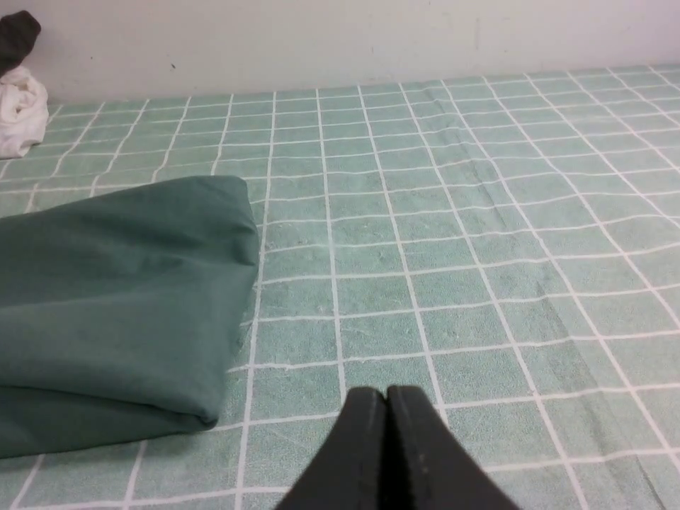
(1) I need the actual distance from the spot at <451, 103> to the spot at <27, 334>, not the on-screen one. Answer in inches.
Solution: 19.9 inches
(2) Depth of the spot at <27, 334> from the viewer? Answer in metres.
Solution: 0.330 metres
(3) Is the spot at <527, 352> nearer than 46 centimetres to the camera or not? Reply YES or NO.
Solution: YES
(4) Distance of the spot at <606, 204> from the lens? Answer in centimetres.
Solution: 49.2 centimetres
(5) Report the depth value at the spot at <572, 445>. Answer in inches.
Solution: 11.8 inches
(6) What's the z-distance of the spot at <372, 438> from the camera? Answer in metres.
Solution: 0.093 metres
